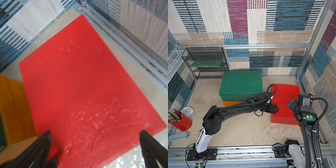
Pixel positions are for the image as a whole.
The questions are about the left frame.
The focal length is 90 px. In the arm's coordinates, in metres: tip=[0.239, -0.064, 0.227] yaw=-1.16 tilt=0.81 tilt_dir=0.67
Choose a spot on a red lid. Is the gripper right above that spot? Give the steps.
Red lid: pixel (86, 80)
Where the gripper would land: (109, 126)
Gap right in the picture ≈ -0.052 m
Gap up in the picture ≈ 0.096 m
Picture right, in the arm's axes = (cos(yaw), sin(yaw)) = (cos(-1.16), sin(-1.16)) = (0.399, -0.917)
Picture up, in the arm's axes = (-sin(yaw), cos(yaw)) = (0.917, 0.399)
Move = gap right × picture right + gap up × picture up = -0.052 × (0.399, -0.917) + 0.096 × (0.917, 0.399) = (0.067, 0.086) m
Target = tip + move = (0.239, -0.064) + (0.067, 0.086) = (0.306, 0.022) m
Length of the move = √(0.067² + 0.086²) = 0.109 m
Lined up (within 0.02 m)? 0.109 ≥ 0.02, so no
